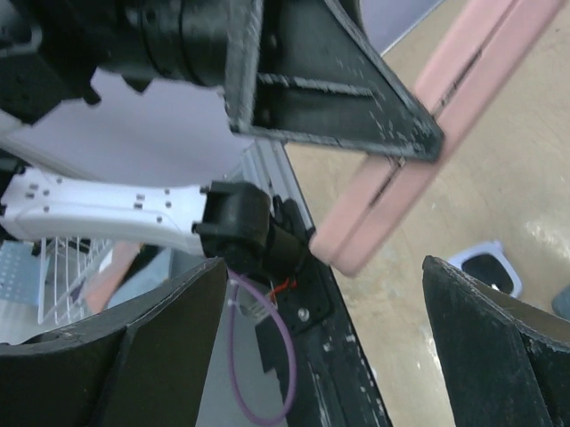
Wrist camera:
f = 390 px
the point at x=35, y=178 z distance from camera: 16.8 inches.
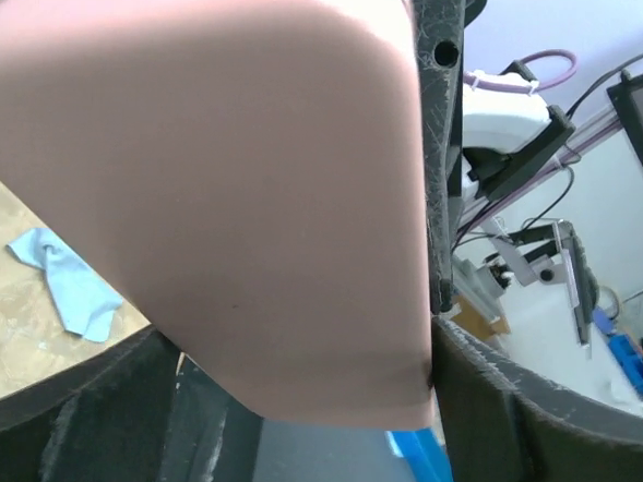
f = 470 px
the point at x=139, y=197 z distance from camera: 3.1 inches.
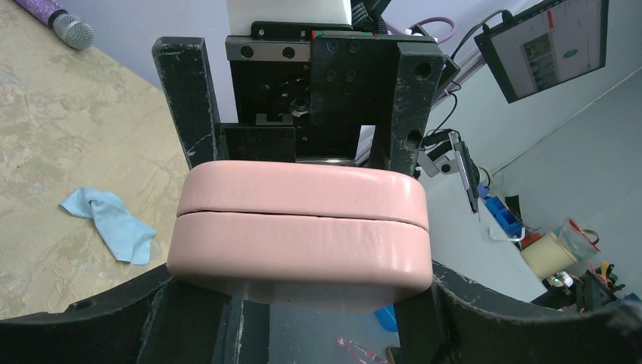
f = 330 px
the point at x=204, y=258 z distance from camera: 2.8 inches.
